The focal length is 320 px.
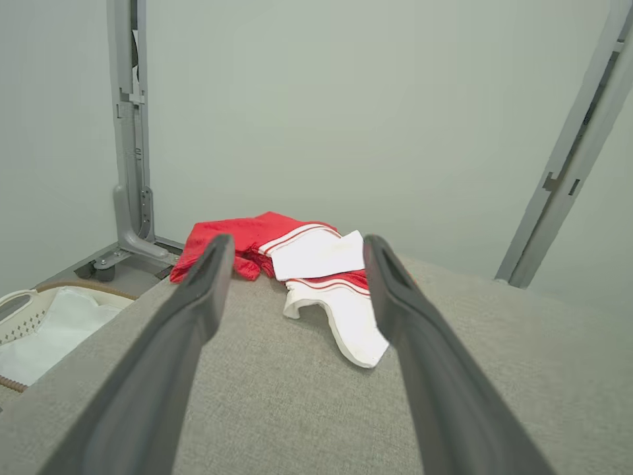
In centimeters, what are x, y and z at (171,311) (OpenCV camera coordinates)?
(-3.4, 1.7, 7.4)

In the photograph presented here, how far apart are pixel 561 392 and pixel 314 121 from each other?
0.641m

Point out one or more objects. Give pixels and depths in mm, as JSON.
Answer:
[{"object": "cream basket", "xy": [27, 321], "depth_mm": 569}]

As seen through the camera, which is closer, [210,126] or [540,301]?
[540,301]

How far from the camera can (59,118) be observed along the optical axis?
61.8 centimetres

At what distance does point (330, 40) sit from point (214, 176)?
438 mm

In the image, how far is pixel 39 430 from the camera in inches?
8.04

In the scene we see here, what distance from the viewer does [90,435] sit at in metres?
0.049

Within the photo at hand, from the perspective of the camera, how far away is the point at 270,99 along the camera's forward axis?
2.445ft

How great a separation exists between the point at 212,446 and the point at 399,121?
67.5cm

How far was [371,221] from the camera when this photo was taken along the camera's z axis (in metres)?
0.805

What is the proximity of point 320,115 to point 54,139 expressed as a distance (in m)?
0.582

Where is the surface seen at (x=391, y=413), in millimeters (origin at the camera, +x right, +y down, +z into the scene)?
(60, 139, 262)

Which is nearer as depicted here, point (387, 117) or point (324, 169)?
point (387, 117)

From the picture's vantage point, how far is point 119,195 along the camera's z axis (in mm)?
825

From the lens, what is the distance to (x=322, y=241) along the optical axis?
1.398ft

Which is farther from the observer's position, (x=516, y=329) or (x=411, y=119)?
(x=411, y=119)

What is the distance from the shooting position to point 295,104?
0.737 metres
